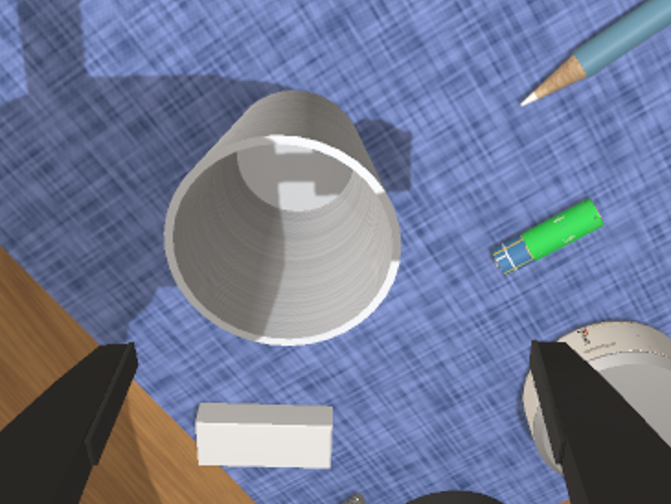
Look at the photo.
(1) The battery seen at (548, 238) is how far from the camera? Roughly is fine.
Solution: 36 centimeters
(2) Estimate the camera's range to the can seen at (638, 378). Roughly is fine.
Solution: 37 centimeters
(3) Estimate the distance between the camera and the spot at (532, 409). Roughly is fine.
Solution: 39 centimeters
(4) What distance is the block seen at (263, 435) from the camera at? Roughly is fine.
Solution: 41 centimeters
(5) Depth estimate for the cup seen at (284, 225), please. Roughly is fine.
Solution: 36 centimeters
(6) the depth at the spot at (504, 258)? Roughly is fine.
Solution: 37 centimeters
